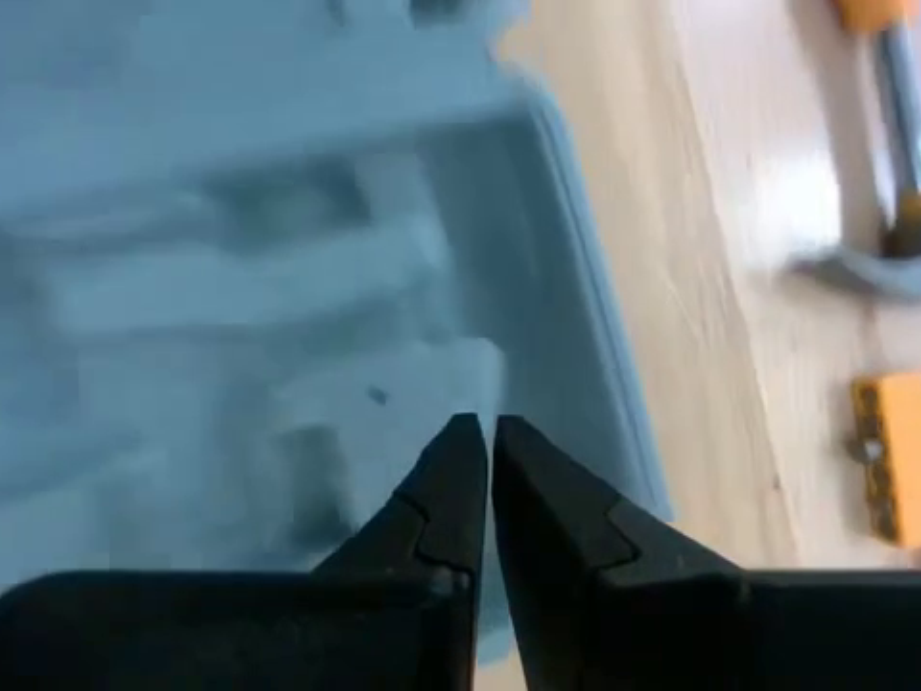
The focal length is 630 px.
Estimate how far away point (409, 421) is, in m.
0.137
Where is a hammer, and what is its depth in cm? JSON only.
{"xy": [908, 212], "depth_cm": 18.1}
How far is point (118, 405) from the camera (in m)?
0.128
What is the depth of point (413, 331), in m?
0.140
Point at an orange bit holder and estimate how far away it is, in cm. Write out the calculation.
Position in the image: (898, 457)
Opposite edges: (888, 372), (904, 548)
Apparent span = √((904 - 888)² + (548 - 372)²) = 177 px
Actual span ≈ 5.0 cm
Distance = focal length · actual span / apparent span = 630 · 5.0 / 177 = 17.8 cm
